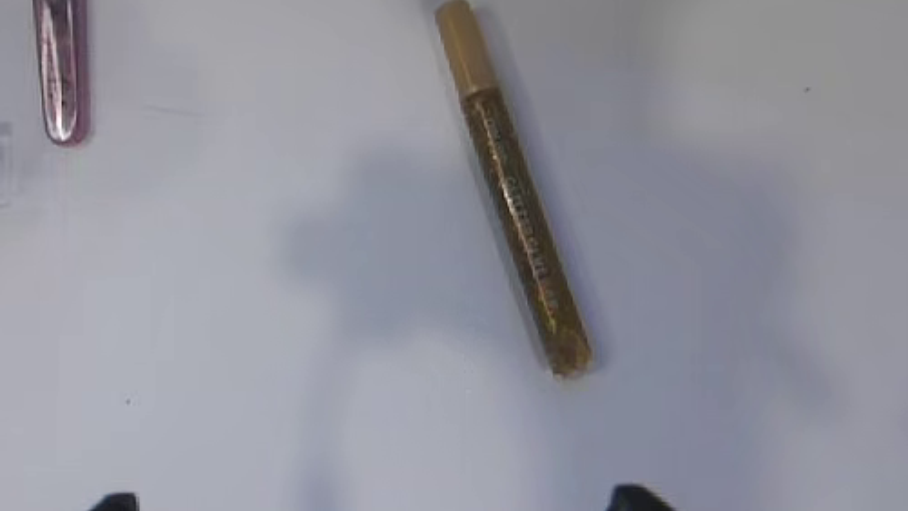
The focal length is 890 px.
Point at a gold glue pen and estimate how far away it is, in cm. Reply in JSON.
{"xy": [515, 187], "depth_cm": 28.9}
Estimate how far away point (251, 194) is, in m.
0.31
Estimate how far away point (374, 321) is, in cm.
30.4
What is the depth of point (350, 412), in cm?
30.3
